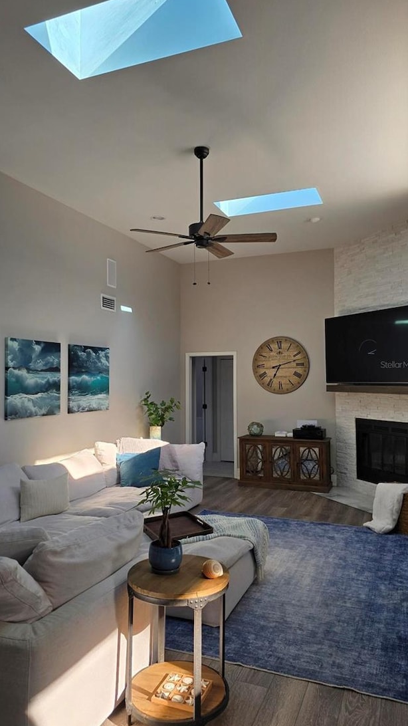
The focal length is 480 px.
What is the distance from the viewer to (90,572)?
6.74 ft

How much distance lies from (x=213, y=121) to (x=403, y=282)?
3389 millimetres

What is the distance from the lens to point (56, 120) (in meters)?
3.39

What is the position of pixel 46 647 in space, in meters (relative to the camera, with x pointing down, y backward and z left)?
(1.01, -1.72, 0.56)

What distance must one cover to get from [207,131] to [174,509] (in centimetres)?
351

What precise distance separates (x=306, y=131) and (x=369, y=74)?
0.69 m

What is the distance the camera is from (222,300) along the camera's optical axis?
7677mm

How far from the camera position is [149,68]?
2815 millimetres

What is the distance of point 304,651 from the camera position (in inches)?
107

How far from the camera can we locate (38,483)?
391 centimetres

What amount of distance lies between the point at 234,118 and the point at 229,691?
346 cm

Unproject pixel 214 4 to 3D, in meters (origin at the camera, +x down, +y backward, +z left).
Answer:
(-1.85, -2.50, -0.05)

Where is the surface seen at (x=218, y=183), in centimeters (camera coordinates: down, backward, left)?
(-169, -457, -14)

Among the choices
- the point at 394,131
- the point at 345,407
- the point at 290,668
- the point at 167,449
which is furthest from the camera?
the point at 345,407

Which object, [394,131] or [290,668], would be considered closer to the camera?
[290,668]

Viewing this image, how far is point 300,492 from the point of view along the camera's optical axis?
21.2ft

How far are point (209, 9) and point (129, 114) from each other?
0.96m

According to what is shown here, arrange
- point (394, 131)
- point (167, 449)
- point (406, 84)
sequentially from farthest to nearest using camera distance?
point (167, 449) → point (394, 131) → point (406, 84)

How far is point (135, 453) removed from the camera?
17.9ft

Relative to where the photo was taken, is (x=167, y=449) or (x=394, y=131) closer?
(x=394, y=131)

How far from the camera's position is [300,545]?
4.39m

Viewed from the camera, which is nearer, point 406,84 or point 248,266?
point 406,84

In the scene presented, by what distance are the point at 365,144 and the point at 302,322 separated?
11.7ft
